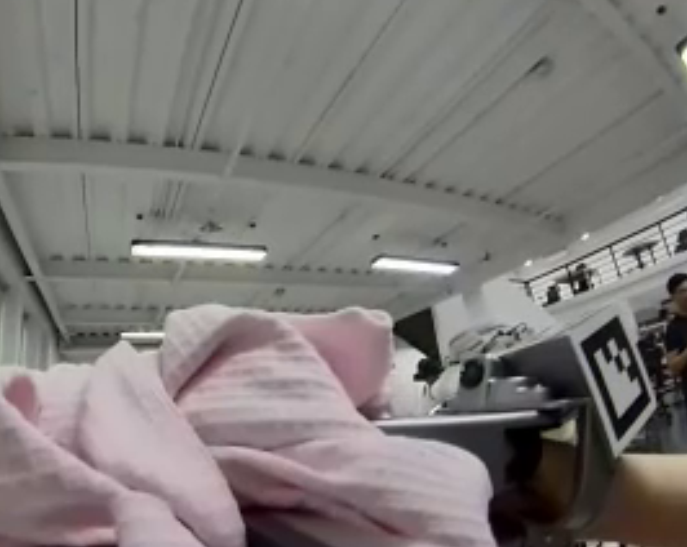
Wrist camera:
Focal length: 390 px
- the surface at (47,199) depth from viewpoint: 220cm
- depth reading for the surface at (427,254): 430cm
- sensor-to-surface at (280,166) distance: 263cm
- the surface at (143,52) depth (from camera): 160cm
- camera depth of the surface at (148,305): 357cm
